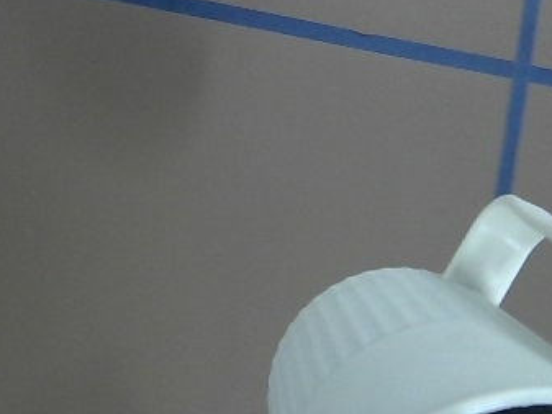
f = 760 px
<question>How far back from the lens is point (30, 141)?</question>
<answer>Looks like 40.4 centimetres.</answer>
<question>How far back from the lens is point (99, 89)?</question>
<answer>Looks like 40.7 centimetres.</answer>
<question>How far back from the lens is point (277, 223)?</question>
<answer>Looks like 42.7 centimetres.</answer>
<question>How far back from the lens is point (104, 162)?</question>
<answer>Looks like 41.1 centimetres.</answer>
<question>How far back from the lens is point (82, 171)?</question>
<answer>Looks like 40.9 centimetres.</answer>
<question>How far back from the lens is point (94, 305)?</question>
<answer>Looks like 41.6 centimetres.</answer>
